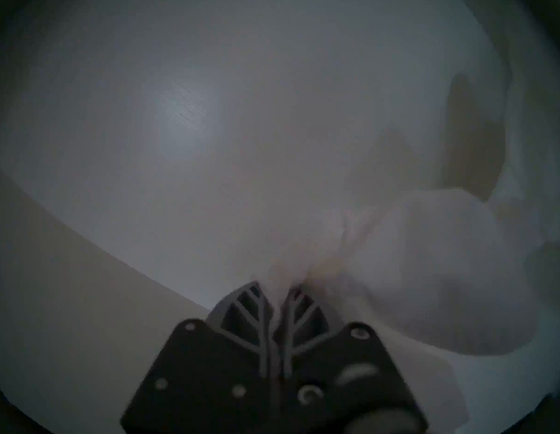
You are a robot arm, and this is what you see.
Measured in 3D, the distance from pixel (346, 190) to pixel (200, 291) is 320 mm.
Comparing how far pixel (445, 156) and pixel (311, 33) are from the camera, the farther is pixel (445, 156).
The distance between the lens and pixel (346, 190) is 415 mm.
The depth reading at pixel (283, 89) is 350 mm.
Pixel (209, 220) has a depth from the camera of 365 mm.
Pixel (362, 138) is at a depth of 402 mm.
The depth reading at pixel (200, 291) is 387 mm.
